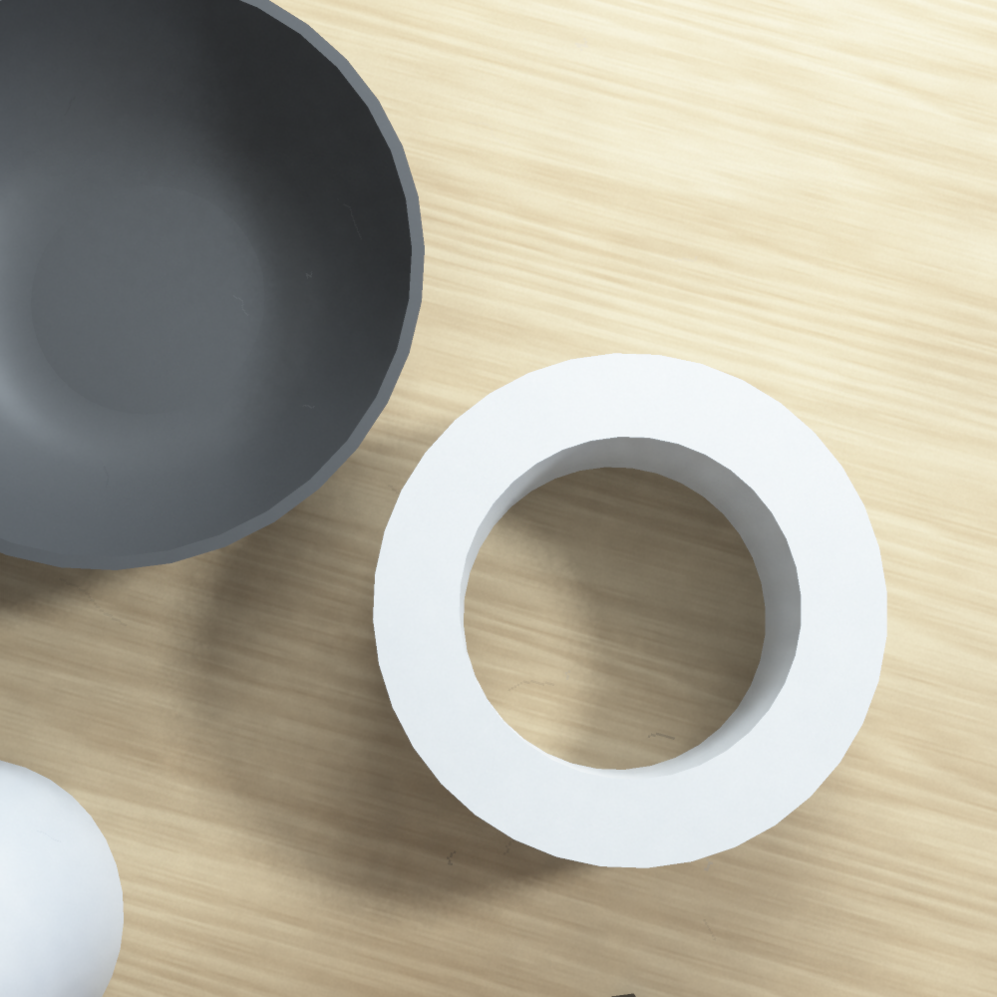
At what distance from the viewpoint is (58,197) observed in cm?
41.4

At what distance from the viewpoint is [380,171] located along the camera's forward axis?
38.5 cm

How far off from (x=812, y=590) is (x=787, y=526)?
1.5 centimetres

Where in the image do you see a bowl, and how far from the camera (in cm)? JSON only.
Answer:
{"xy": [188, 273], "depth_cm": 41.2}

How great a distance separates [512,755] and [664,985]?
0.084 m

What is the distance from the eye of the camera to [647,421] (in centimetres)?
36.2

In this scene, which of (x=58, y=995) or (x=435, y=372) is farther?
(x=435, y=372)

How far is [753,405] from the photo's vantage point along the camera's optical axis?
36.3 centimetres

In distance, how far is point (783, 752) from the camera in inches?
13.91

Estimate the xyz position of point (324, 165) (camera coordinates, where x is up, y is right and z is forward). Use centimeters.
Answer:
(8.3, -4.3, 40.0)

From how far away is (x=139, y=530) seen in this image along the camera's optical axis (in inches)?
14.98

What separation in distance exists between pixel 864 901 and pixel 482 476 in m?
0.145

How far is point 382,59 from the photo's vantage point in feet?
1.388

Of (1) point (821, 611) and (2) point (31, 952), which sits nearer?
(2) point (31, 952)

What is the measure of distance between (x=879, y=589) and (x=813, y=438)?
37mm

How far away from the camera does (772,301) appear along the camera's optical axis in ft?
1.362

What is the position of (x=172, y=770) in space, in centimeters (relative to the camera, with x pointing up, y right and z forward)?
(-6.7, -8.1, 40.0)

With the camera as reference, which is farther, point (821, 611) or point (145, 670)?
point (145, 670)
